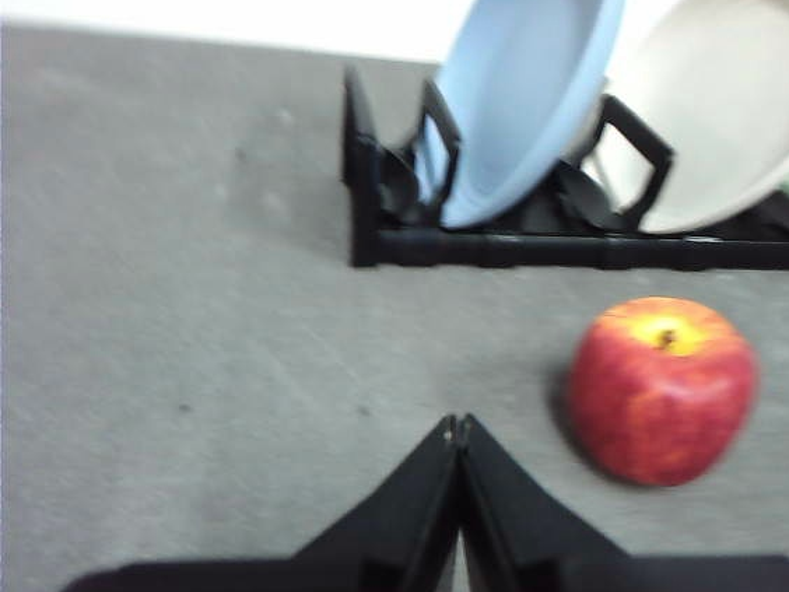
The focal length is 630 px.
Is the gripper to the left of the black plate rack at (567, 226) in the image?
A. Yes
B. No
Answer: A.
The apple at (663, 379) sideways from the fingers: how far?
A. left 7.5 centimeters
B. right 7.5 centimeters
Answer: B.
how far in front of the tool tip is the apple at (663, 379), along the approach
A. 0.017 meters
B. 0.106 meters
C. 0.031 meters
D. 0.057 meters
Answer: B.
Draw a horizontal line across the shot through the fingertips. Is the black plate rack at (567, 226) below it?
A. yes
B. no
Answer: B.
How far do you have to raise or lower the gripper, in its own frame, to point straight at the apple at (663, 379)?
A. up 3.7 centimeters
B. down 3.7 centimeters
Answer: B.
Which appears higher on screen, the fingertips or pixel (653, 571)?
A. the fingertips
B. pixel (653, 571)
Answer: A.
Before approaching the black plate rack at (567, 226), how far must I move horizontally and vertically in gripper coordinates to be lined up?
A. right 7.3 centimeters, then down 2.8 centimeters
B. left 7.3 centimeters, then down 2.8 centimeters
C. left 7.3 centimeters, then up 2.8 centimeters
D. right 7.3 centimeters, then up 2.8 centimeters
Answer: A.
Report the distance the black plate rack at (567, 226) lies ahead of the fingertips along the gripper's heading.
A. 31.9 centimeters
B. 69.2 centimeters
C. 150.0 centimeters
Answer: A.
